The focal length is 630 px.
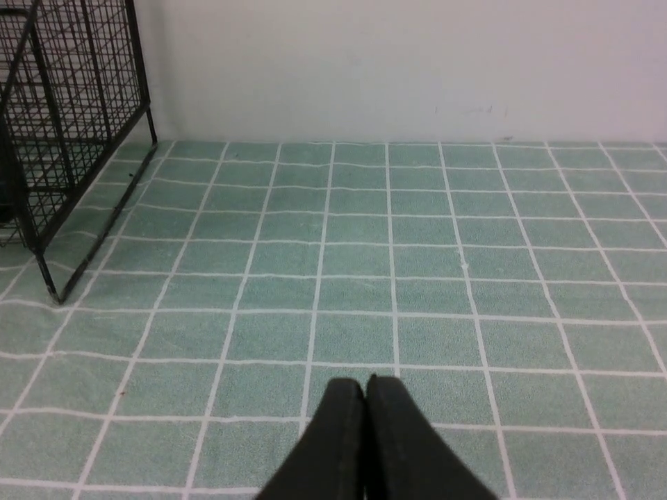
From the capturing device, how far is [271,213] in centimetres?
48.3

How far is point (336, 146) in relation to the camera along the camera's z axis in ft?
1.90

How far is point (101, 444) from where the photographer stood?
306mm

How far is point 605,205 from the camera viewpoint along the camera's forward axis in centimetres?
48.8

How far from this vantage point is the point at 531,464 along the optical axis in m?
0.29

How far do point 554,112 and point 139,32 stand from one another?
0.37m

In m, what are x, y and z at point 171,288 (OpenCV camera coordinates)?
(-0.104, 0.025, 0.407)

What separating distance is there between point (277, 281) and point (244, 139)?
0.736 ft

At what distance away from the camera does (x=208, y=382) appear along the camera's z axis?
13.33 inches

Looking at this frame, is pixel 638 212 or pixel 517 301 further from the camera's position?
pixel 638 212

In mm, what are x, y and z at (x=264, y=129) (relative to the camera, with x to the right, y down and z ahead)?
(-64, -112, 588)

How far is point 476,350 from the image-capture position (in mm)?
356

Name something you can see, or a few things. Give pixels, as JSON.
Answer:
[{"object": "rack", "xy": [81, 104]}]

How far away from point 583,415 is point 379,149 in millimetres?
322

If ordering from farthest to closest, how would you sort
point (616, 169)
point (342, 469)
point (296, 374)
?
1. point (616, 169)
2. point (296, 374)
3. point (342, 469)

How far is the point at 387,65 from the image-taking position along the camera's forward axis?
0.55 m

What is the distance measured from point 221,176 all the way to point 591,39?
33.1 centimetres

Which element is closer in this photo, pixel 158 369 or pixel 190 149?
pixel 158 369
